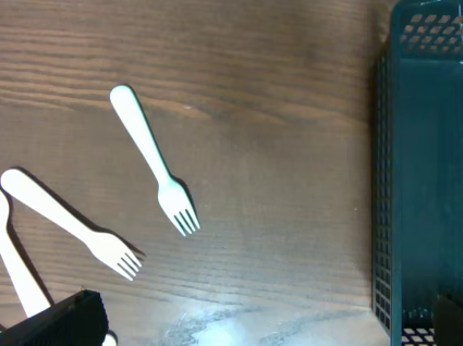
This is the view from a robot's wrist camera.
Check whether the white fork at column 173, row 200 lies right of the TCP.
No

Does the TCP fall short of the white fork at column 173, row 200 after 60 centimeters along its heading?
No

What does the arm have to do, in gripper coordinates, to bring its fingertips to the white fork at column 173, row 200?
Left 8.7 centimeters, down 9.0 centimeters and forward 22.7 centimeters

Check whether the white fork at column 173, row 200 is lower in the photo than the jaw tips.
No

